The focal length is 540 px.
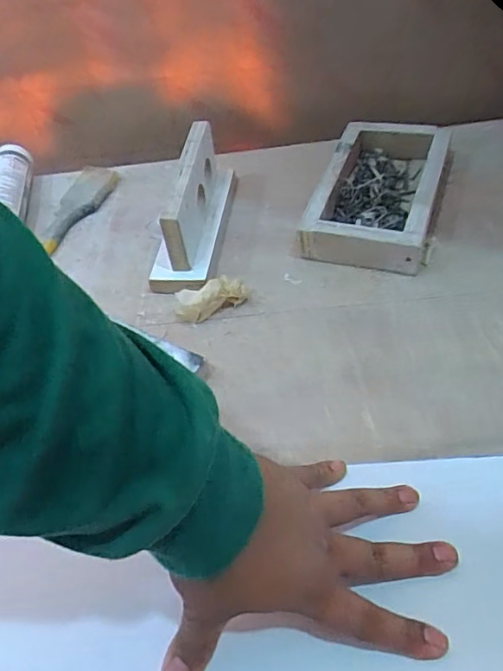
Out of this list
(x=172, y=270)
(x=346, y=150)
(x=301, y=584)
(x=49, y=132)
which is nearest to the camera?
(x=301, y=584)

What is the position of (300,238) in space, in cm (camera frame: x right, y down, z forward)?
(4.8, -9.6, 53.0)

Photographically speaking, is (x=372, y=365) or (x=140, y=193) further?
(x=140, y=193)

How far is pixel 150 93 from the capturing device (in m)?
0.722

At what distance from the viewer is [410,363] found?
45.1 centimetres

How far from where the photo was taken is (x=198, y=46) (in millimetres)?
688

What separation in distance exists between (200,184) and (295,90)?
0.265 meters

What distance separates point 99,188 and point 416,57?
1.391 ft

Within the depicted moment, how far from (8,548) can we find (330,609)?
22.6 centimetres

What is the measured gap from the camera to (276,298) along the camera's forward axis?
521 mm

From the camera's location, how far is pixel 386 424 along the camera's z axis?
1.365ft

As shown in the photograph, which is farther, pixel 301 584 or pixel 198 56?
pixel 198 56

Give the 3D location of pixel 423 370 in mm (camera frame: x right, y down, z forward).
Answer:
(142, 29, 445)

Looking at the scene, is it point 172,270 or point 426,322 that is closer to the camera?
point 426,322

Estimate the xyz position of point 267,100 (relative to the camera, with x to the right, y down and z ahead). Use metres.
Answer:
(0.022, -0.318, 0.729)

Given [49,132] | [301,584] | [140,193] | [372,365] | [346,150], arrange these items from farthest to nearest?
1. [49,132]
2. [140,193]
3. [346,150]
4. [372,365]
5. [301,584]

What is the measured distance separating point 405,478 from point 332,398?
0.092 m

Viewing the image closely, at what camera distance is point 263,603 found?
0.288 metres

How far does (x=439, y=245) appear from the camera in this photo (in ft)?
1.765

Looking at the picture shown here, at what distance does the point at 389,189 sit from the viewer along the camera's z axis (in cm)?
58.5

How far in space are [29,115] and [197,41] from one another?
25.1 centimetres

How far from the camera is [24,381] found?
0.634 ft

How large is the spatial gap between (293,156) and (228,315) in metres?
0.264
